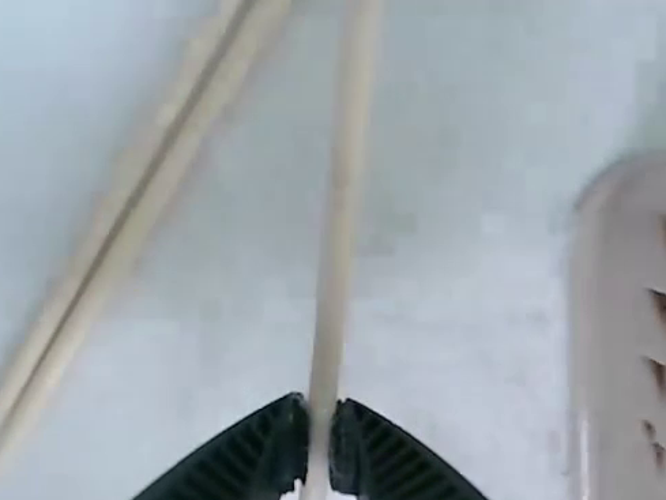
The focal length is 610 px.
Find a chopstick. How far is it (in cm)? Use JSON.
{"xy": [149, 175], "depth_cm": 13.8}
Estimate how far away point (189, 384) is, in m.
0.15
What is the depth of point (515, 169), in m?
0.14
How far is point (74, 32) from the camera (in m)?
0.13
